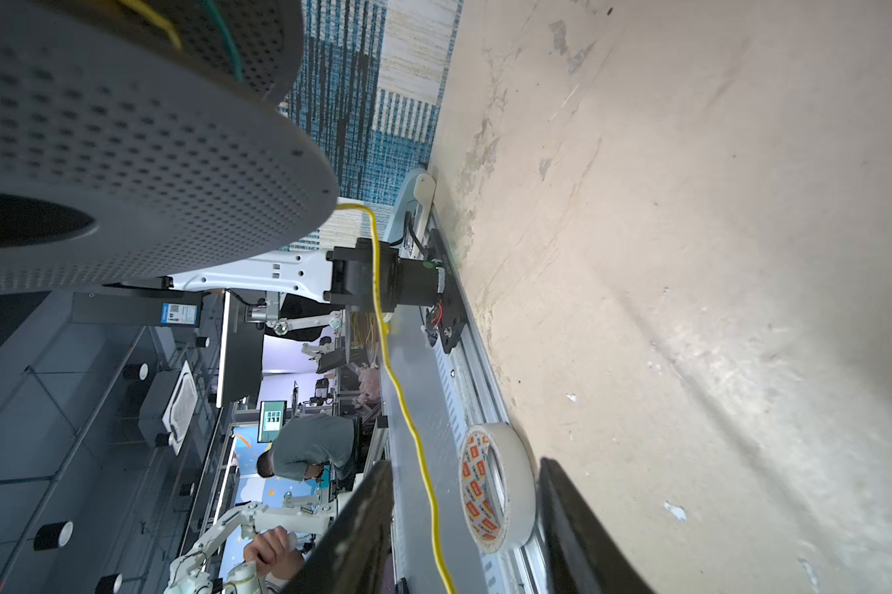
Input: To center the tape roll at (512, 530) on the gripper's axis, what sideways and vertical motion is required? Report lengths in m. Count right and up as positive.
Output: (+0.037, -0.174)
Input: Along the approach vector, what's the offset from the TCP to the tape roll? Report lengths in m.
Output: 0.087
